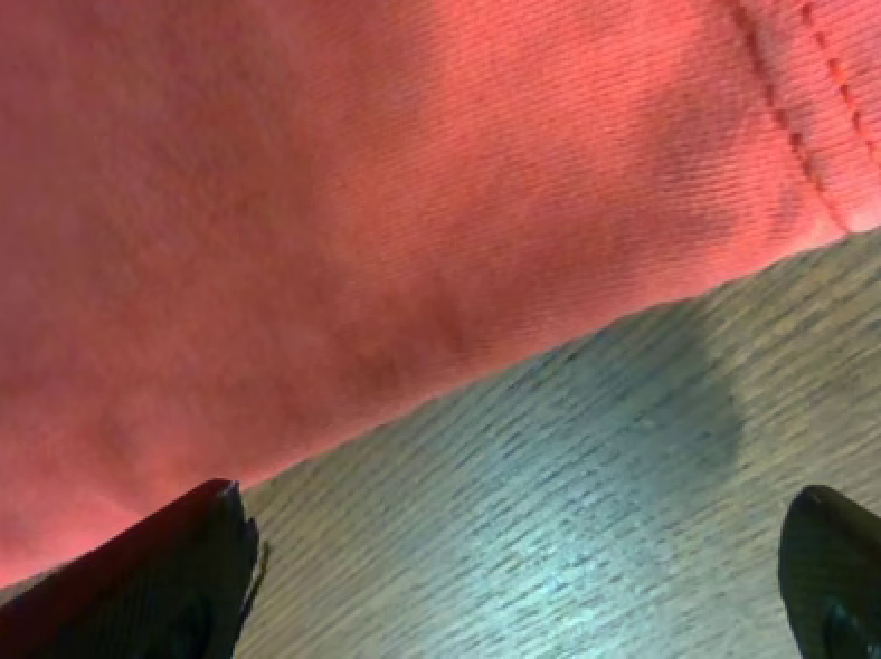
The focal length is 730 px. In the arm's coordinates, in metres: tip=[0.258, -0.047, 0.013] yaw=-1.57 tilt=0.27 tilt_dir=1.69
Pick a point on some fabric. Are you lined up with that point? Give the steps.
Fabric: pixel (289, 126)
Where the gripper would land: (554, 409)
Error right in the picture ≈ -0.039 m
Error up in the picture ≈ 0.044 m
Picture right, in the arm's axes = (cos(yaw), sin(yaw)) = (cos(-1.57), sin(-1.57)) = (0.001, -1.000)
Picture up, in the arm's axes = (-sin(yaw), cos(yaw)) = (1.000, 0.001)
Move = error right · picture right + error up · picture up = -0.039 · (0.001, -1.000) + 0.044 · (1.000, 0.001) = (0.044, 0.039) m
Goal = tip + move = (0.258, -0.047) + (0.044, 0.039) = (0.302, -0.008) m
Length of the move = √(0.044² + 0.039²) = 0.059 m
Lined up (within 0.02 m)? 0.059 ≥ 0.02, so no
